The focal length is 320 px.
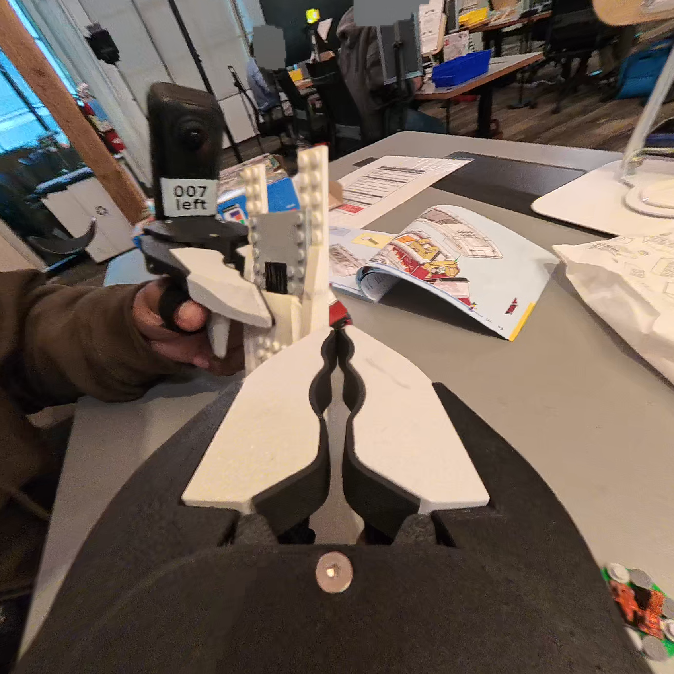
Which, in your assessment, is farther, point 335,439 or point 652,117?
point 652,117

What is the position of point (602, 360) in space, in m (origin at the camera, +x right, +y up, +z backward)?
(0.192, -0.018, -0.229)

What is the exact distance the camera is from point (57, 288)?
1.151ft

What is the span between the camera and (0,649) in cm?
18.8

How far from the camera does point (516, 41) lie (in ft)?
14.37

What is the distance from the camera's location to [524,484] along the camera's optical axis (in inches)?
2.57

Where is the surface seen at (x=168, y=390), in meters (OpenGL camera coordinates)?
(-0.176, -0.057, -0.335)

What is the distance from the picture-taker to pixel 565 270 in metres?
0.31

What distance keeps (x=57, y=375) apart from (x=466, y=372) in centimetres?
39.2

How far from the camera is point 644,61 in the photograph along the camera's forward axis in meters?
2.75

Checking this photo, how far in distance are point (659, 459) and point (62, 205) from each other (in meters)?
4.29

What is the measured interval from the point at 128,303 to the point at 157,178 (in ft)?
0.36

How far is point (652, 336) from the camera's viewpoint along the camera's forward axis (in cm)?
20.6

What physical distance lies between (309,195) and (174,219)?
154 millimetres

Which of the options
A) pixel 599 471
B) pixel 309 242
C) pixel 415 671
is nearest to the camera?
pixel 415 671

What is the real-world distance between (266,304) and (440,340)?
0.572 feet

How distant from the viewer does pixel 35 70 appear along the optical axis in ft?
6.72

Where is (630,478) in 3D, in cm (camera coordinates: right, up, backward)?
(16.3, -7.9, -17.2)

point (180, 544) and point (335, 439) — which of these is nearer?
point (180, 544)

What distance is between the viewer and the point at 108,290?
308 millimetres

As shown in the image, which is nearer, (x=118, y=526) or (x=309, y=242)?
(x=118, y=526)

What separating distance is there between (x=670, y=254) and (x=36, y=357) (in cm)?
58.7

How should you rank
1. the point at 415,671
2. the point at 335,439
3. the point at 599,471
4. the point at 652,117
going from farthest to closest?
the point at 652,117 → the point at 335,439 → the point at 599,471 → the point at 415,671
